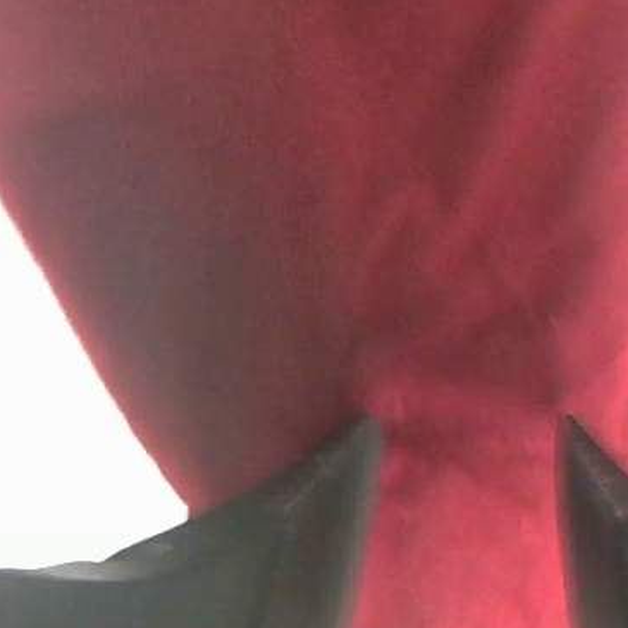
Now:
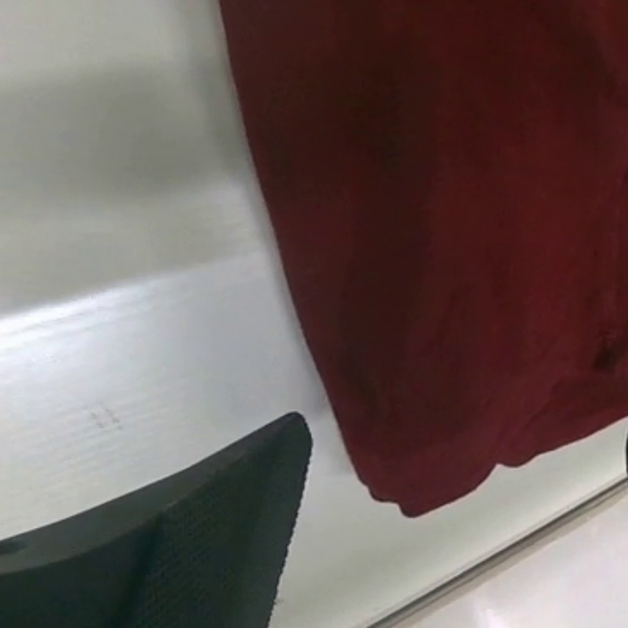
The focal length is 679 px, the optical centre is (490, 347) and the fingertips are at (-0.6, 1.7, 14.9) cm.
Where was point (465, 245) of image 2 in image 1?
[482, 596]
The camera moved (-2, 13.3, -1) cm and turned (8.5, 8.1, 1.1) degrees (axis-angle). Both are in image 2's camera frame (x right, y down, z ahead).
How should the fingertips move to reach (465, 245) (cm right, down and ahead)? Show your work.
In image 1: (482, 596)
Lens distortion: small
With the camera's turn undone = (482, 596) rotated by (-8.5, -8.1, -1.1) degrees = (387, 723)
Disparity in y = 723 - 245 = 478 px
Pixels from centre = 723 - 347 = 376 px
Depth = (focal length · move down - pixels from centre · move ahead) / disparity = (679 · 13.3 - 376 · (-1)) / 478 = (9030.7 - (-376)) / 478 = 9406.7 / 478 = 19.7 cm
Right of the camera = (x - centre x) · depth / focal length = (465 - 490) · 19.7 / 679 = -0.7 cm
Down from the camera = (y - centre y) · depth / focal length = (245 - 347) · 19.7 / 679 = -3.0 cm
Offset = (right, down, depth) - fingertips = (-0.7, -3.0, 19.7) - (-0.6, 1.7, 14.9) = (-0.1, -4.7, 4.8) cm
Between the fingers? no
